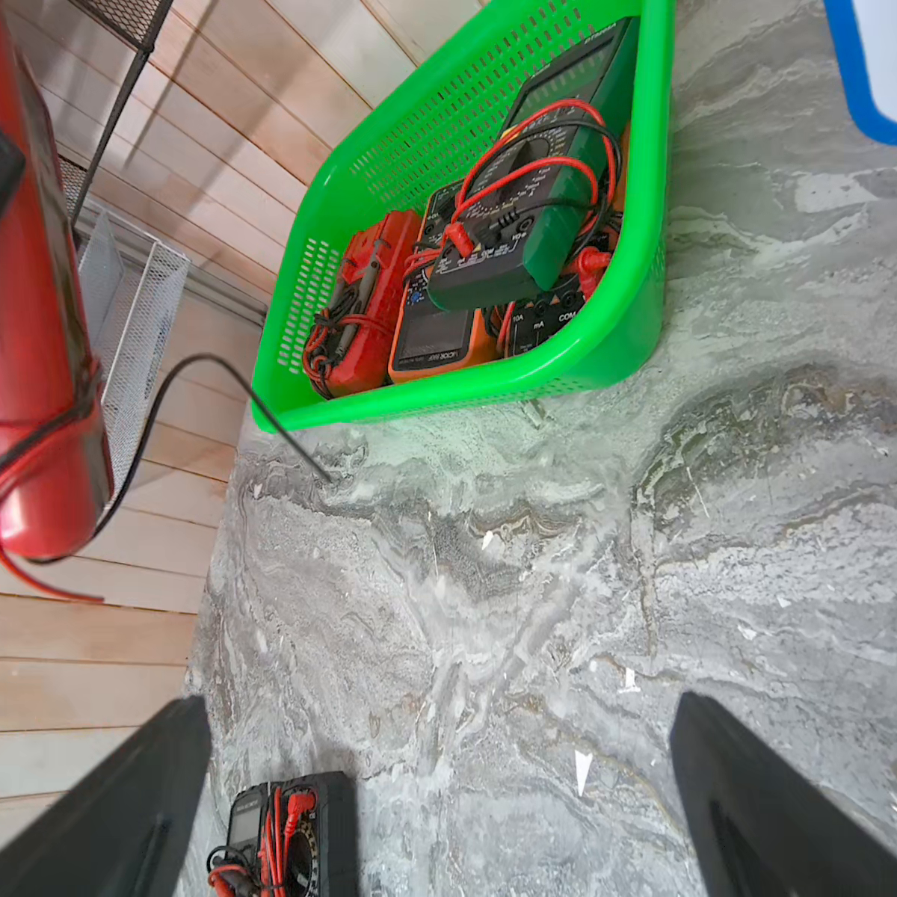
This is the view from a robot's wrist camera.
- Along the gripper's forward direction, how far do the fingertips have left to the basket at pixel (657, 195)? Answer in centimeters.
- roughly 16.7 centimeters
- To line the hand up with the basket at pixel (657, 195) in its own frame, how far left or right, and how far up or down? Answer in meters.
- right 0.087 meters; up 0.081 meters
